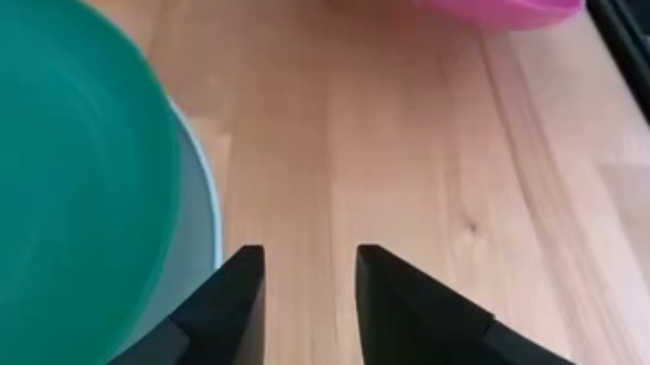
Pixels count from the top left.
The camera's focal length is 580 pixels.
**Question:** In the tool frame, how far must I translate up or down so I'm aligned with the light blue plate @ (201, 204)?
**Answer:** Down by 3.3 centimeters

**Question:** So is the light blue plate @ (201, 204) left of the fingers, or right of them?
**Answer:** Left

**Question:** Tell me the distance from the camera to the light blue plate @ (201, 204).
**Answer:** 21.8 centimeters

